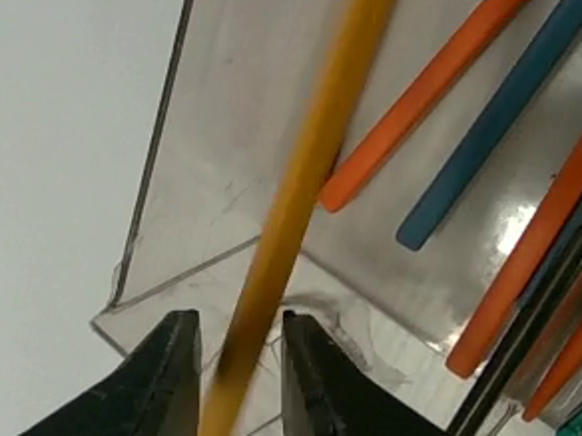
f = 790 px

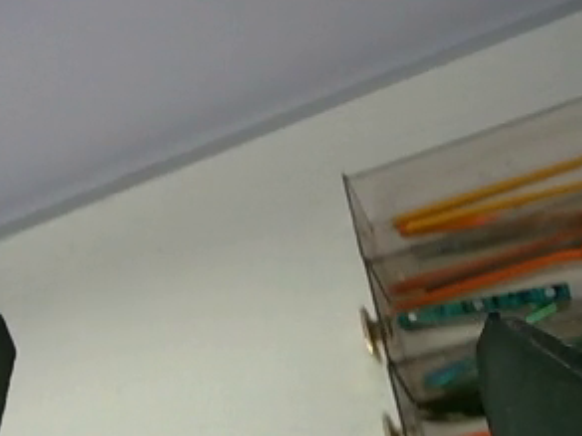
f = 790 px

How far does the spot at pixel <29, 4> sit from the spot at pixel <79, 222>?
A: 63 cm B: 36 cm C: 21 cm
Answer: C
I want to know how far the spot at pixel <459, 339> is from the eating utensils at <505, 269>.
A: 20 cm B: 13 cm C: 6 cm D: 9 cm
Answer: C
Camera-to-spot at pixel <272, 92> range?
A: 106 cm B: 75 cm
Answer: B
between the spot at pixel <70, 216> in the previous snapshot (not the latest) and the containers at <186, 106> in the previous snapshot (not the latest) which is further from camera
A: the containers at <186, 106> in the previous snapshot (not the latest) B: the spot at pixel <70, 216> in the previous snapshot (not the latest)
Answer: B
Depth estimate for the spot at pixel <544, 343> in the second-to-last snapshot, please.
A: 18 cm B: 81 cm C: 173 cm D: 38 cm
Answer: A
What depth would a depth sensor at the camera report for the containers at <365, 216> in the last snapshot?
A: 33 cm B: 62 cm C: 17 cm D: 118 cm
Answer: B
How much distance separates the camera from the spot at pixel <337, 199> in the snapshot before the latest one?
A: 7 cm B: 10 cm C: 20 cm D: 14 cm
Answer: C
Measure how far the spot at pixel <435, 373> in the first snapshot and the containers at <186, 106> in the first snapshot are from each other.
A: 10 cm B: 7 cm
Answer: A
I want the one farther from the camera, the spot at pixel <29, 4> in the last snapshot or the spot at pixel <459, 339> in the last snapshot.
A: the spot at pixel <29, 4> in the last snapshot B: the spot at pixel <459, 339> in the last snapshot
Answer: A
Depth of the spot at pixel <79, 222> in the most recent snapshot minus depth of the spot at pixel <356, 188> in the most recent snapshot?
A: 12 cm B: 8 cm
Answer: A
